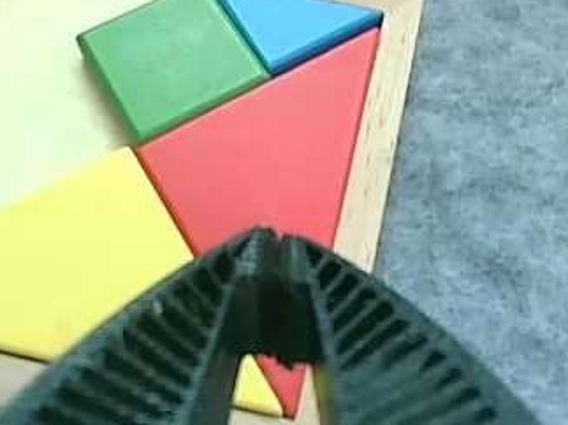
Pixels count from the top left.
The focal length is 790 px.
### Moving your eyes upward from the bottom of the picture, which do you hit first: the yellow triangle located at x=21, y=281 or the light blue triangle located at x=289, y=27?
the yellow triangle

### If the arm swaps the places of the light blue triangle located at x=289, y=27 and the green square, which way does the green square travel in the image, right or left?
right

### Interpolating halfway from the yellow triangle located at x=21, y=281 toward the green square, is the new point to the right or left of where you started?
right

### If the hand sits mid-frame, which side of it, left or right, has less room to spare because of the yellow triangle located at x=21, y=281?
left

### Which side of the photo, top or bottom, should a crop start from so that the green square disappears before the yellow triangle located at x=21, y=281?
top

